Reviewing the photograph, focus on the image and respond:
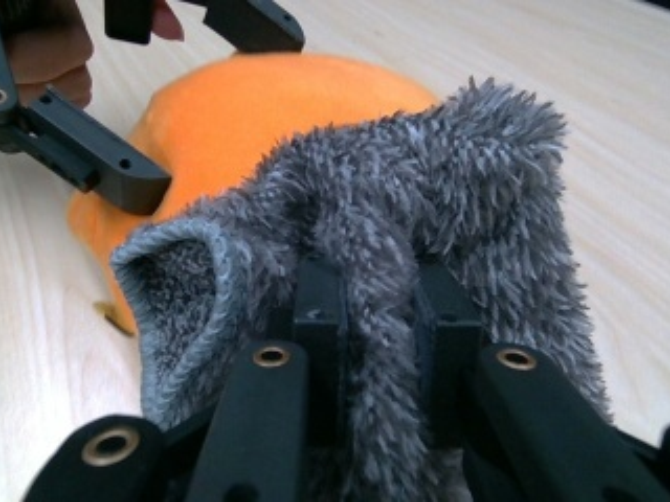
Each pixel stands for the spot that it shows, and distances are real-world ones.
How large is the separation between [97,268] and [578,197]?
246 mm

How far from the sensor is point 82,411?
161 mm

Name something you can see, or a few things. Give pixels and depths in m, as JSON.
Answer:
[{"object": "grey fuzzy cloth", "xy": [423, 210], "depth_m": 0.091}]

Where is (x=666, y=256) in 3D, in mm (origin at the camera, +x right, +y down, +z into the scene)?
(159, 3, 221)

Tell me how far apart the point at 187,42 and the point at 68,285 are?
24.3 centimetres

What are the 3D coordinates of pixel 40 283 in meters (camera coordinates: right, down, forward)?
(-0.131, 0.015, 0.198)

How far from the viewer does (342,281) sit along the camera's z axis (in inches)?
3.33

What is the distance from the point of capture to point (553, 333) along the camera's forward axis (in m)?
0.094

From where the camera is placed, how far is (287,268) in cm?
9.4

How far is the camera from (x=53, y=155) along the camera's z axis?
0.137 m

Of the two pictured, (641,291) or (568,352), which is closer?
(568,352)

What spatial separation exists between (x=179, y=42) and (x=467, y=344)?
0.368 metres

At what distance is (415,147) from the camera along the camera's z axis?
94mm

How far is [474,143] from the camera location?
9.0 centimetres

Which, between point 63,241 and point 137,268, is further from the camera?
point 63,241

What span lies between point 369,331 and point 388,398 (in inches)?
0.45

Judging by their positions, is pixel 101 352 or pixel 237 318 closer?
pixel 237 318

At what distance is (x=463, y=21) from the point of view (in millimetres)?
397
